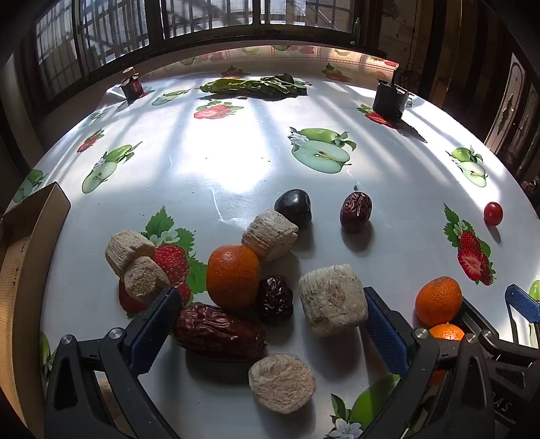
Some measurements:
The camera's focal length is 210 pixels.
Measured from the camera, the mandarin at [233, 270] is 9.2 centimeters away.
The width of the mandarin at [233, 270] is 2.5 centimeters.
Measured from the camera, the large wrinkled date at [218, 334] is 7.8 centimeters away.
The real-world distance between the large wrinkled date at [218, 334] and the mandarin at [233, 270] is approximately 3.0 centimeters.
